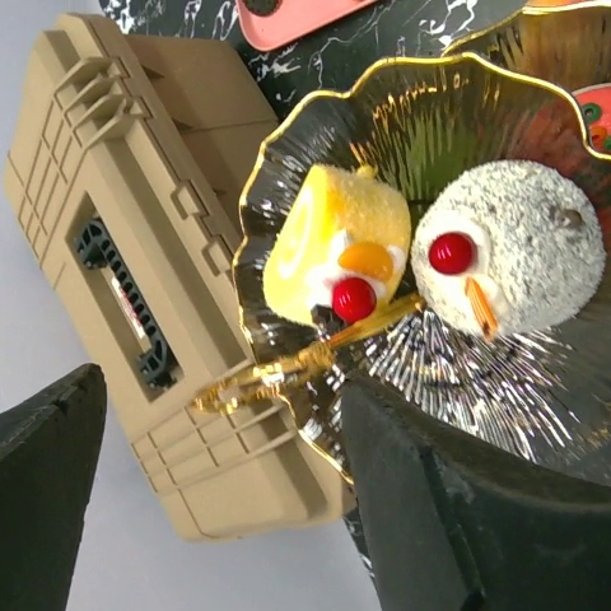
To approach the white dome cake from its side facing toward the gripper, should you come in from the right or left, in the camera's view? left
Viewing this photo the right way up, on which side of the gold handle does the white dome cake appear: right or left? right
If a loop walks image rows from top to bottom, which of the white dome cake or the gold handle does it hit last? the gold handle
